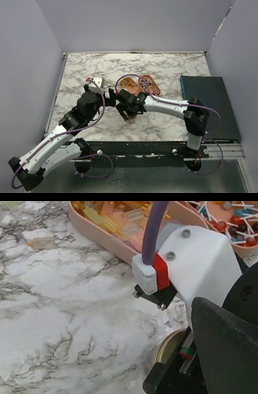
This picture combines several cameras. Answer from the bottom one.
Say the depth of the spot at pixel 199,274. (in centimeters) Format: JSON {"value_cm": 19.0}
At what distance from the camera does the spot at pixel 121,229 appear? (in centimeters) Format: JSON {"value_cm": 43.7}
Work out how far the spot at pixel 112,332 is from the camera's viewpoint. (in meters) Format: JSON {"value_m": 0.403}
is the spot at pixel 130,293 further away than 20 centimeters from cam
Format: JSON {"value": true}
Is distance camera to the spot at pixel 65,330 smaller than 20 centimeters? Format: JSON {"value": false}
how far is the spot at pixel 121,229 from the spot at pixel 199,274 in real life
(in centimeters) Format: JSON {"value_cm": 26.4}
